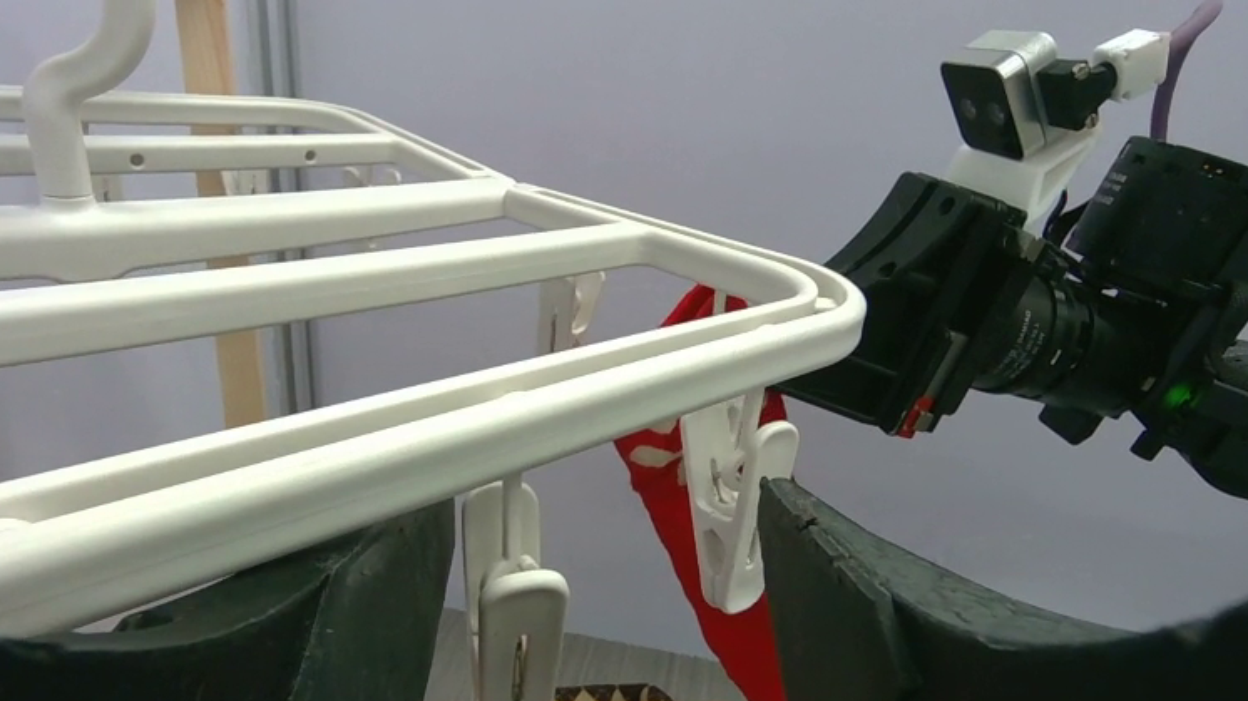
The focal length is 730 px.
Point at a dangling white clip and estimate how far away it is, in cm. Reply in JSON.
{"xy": [567, 293], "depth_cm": 24.1}
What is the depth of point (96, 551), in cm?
7.6
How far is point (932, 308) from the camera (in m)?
0.280
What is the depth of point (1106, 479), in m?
0.646
